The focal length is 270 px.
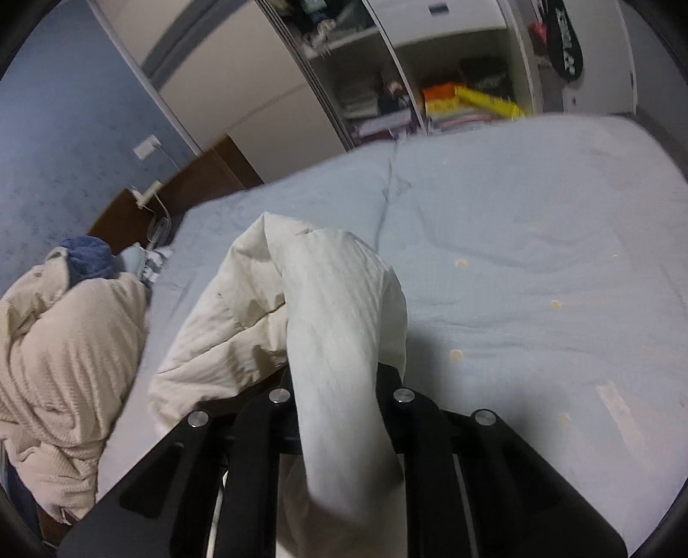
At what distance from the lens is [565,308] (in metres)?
0.20

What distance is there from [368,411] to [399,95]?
1.42 metres

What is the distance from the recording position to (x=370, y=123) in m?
1.22

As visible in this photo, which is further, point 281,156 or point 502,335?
point 281,156

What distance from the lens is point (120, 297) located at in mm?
581

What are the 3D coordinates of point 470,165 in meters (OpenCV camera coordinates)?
(0.216, -0.194, 0.386)

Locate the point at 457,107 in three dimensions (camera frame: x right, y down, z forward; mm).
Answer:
(504, -763, 918)

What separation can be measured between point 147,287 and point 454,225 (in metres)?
1.03

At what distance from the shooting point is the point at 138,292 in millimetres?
691

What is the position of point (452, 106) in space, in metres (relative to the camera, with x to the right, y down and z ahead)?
(0.490, -0.780, 0.936)

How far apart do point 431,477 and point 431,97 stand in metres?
1.40

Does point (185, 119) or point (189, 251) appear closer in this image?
point (189, 251)

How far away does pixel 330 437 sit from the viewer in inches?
2.51

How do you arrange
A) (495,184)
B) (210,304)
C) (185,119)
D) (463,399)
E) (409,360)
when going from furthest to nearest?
1. (185,119)
2. (495,184)
3. (409,360)
4. (463,399)
5. (210,304)

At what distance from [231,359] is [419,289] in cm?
22.8

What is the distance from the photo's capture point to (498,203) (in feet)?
1.05

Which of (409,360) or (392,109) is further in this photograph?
(392,109)

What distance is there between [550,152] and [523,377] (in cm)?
38.5

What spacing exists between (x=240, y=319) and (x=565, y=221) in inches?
15.10

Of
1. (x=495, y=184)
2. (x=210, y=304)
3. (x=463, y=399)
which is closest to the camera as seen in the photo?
(x=210, y=304)

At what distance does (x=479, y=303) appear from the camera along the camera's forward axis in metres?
0.26

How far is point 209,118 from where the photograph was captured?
3.703 ft

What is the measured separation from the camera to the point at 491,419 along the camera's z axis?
6.1 cm
